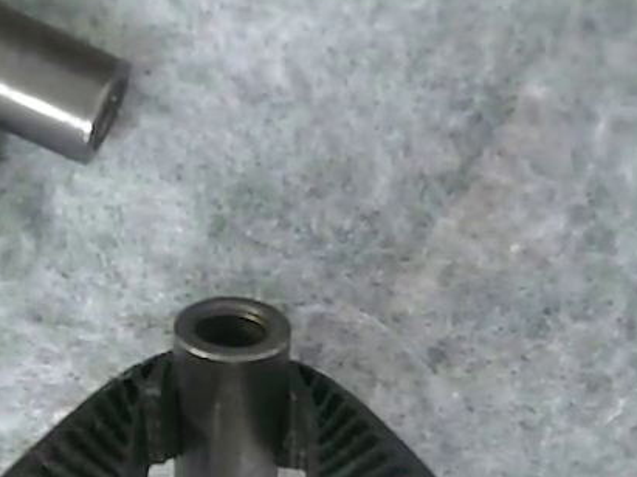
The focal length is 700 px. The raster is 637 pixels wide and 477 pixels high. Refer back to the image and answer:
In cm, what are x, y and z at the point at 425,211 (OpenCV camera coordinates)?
(1.9, -0.5, 12.9)

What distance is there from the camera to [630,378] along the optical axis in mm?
140

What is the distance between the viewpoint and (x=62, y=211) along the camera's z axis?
0.405ft

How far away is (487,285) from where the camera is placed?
13.3cm

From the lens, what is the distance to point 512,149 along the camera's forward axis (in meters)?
0.13

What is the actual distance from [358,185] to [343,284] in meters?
0.02

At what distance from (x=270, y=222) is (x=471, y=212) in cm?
3.6

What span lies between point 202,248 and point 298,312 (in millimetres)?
22

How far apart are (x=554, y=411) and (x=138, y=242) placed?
8.6 cm

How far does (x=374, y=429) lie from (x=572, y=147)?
6.1cm

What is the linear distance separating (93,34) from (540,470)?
0.386ft

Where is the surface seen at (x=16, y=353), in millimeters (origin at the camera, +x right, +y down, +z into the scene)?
(-58, 22, 129)

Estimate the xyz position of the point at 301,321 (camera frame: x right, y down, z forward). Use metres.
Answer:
(-0.003, 0.016, 0.132)

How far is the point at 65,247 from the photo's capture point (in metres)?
0.12

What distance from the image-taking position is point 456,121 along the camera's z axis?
12.5cm

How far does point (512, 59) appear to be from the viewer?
4.85 inches

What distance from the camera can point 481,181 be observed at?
0.420ft

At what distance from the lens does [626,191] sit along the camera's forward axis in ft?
0.43
